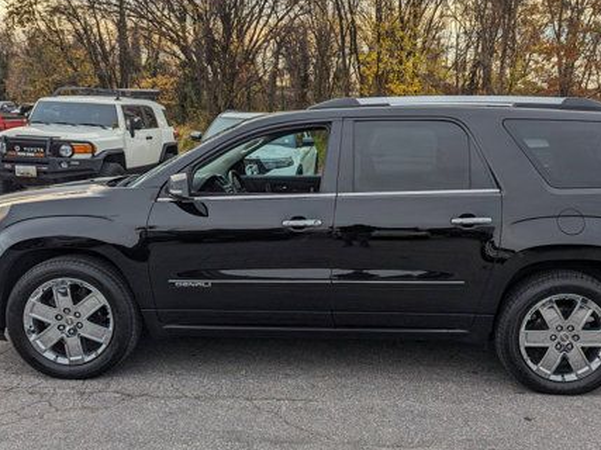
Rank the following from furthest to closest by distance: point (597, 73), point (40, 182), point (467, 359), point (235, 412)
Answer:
point (597, 73) → point (40, 182) → point (467, 359) → point (235, 412)

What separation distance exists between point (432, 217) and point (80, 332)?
7.59 ft

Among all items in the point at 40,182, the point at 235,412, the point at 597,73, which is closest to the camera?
the point at 235,412

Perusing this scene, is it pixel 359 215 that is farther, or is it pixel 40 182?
pixel 40 182

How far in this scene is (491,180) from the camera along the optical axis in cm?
374

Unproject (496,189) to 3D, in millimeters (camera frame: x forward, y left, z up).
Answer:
(3727, -1183, 217)

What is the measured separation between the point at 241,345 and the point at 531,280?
2111 mm

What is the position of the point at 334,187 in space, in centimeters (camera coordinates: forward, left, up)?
(387, -21, 23)

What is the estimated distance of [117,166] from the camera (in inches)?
426

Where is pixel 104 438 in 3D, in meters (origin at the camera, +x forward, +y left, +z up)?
(3.28, 1.02, -1.11)

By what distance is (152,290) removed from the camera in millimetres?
3989

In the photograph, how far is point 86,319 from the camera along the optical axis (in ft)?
13.2

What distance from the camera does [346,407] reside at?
142 inches

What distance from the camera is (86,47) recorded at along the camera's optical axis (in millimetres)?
21310

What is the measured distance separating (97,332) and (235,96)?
49.3ft

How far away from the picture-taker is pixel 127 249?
13.0ft

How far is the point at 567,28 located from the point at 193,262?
1723 cm

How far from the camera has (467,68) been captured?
1831 cm

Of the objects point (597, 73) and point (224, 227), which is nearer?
point (224, 227)

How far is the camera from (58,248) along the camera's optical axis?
4.02 metres

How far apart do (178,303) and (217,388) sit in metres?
0.60

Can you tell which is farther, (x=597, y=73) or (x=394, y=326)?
(x=597, y=73)

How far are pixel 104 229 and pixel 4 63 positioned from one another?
145ft
